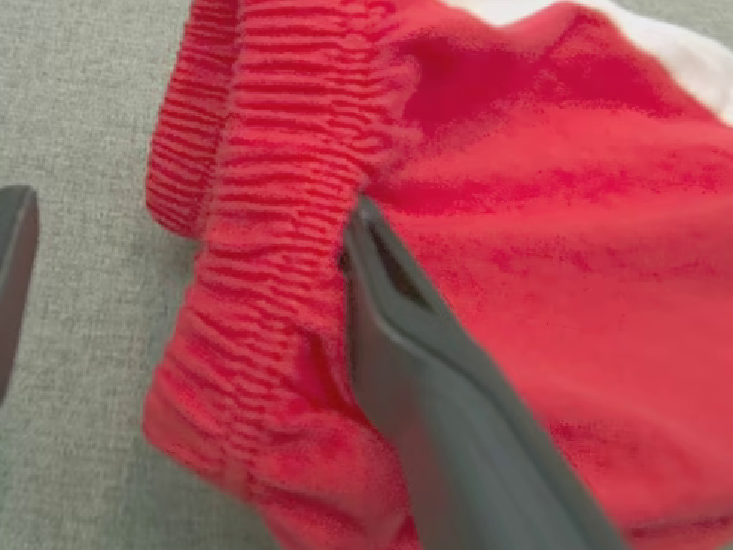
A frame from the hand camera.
> Camera distance of the point at (538, 45)?
(a) 22.0cm
(b) 13.4cm
(b)
> Kindly provide the distance between the point at (538, 45) and the point at (478, 63).
1.4cm
> 25cm — is the point at (478, 63) closer than that to the camera?
(a) Yes
(b) No
(a)
